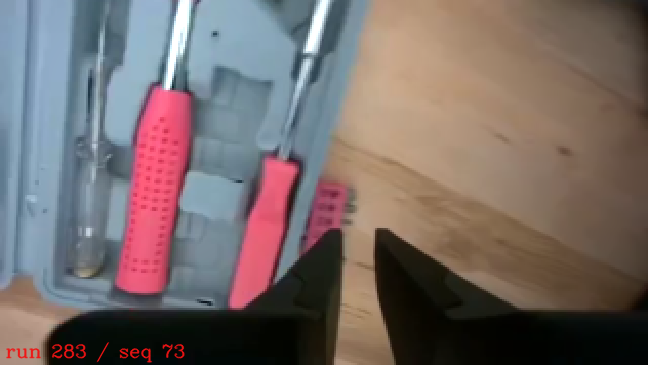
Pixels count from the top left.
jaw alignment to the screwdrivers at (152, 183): 92 millimetres left, then 2 millimetres up
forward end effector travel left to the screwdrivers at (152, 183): 48 millimetres
